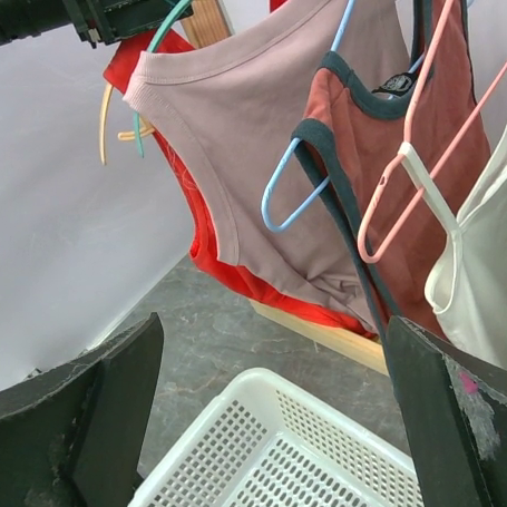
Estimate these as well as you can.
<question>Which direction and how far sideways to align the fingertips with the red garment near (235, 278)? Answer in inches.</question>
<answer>2.1 in left</answer>
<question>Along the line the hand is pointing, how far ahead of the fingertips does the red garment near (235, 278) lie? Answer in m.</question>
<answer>0.272 m</answer>
